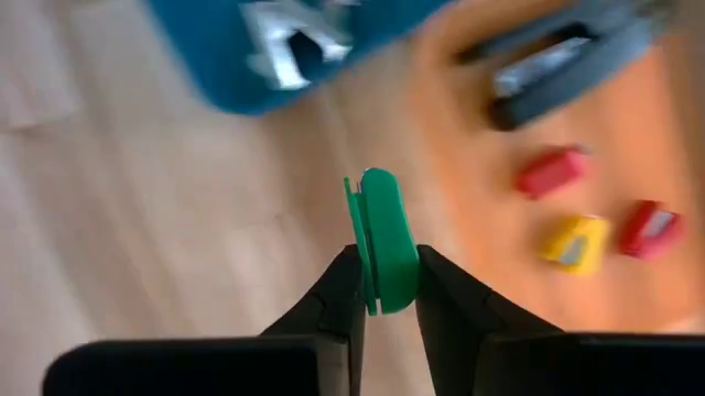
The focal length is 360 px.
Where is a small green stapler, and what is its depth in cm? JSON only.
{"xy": [381, 244], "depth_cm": 9.7}
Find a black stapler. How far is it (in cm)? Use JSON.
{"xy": [562, 72], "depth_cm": 19.3}
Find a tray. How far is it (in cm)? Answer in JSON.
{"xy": [617, 274], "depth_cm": 24.5}
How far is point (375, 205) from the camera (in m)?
0.10
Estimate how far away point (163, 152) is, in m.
0.20
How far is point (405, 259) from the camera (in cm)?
9.6
